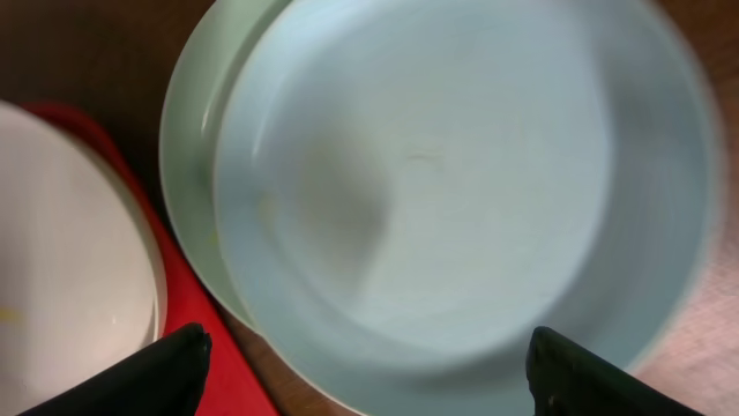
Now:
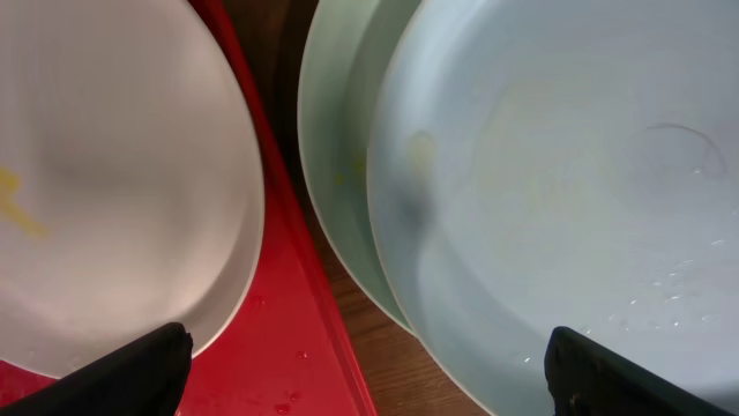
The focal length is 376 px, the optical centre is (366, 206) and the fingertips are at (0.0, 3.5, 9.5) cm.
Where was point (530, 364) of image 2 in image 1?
[373, 357]
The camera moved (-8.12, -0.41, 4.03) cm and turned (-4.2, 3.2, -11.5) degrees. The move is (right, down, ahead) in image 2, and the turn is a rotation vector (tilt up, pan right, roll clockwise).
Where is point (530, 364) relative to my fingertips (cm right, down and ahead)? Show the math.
Same point in image 1: (373, 357)
Lens distortion: small
Corrected for the turn = (373, 357) rotated by (4.2, -3.2, 11.5) degrees = (325, 323)
Shift in x = 325 − 530 = -205 px
Pixels from centre = 325 − 366 = -41 px
Depth = (focal length × move right − pixels from centre × move ahead) / shift = (376 × (-8.12) − (-41) × 4.03) / (-205) = (-3053.12 − (-165.23)) / (-205) = -2887.89 / (-205) = 14.1 cm
Right of the camera = (x − centre x) × depth / focal length = (530 − 366) × 14.1 / 376 = 6.2 cm
Down from the camera = (y − centre y) × depth / focal length = (364 − 206) × 14.1 / 376 = 5.9 cm
Offset = (right, down, depth) − fingertips = (6.2, 5.9, 14.1) − (0.0, 3.5, 9.5) = (6.2, 2.4, 4.6) cm
If I closed now, would that point be between the fingertips? no
